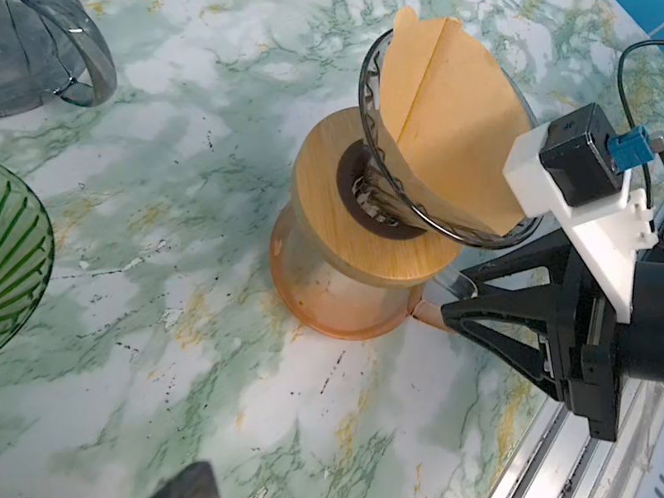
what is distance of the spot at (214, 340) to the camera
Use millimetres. 353
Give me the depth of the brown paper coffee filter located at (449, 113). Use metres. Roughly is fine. 0.26
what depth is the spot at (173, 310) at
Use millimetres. 354
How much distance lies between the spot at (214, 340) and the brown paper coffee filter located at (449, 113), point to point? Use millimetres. 184
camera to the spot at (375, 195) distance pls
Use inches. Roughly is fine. 11
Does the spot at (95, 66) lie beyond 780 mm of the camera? No.
